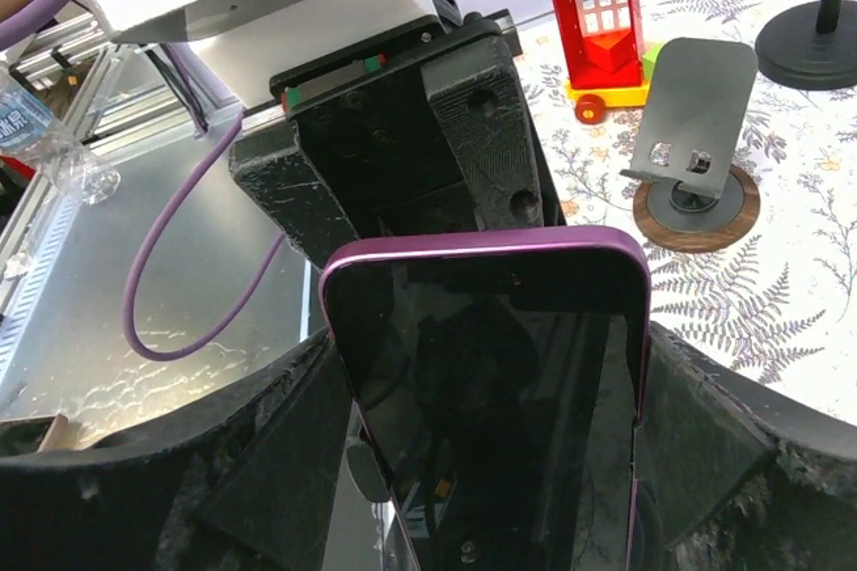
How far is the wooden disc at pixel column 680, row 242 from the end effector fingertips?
Approx. 12.0 inches.
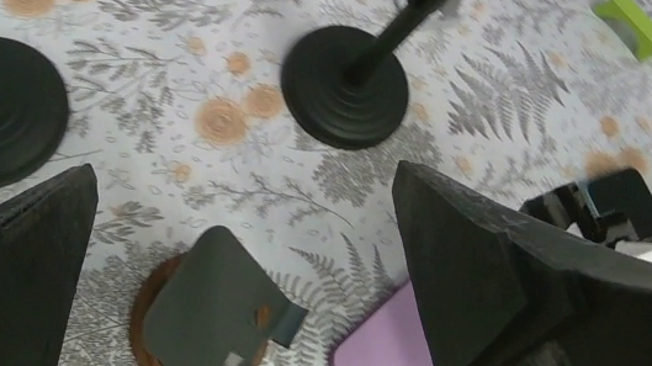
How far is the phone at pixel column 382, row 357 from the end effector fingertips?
Approx. 11.2 inches.
